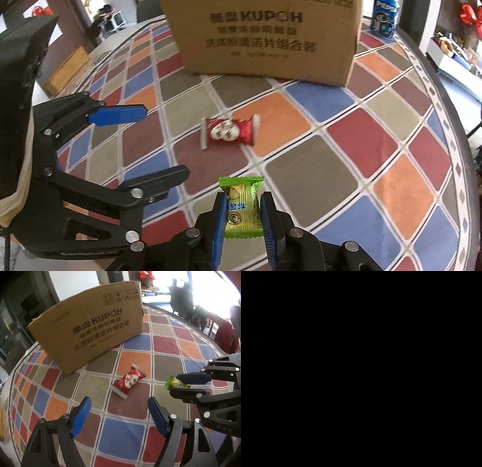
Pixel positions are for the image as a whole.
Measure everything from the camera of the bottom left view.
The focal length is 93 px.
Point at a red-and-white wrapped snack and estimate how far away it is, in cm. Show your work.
Pixel: (129, 382)
Edge pixels: (116, 393), (139, 368)
Apparent size = √((139 − 116)² + (393 − 368)²) = 34 px
True size ≈ 6.1 cm
Depth = focal length × true size / apparent size = 93 × 6.1 / 34 = 16.7 cm
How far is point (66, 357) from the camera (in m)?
0.163
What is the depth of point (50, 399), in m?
0.177
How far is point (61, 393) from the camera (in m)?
0.182
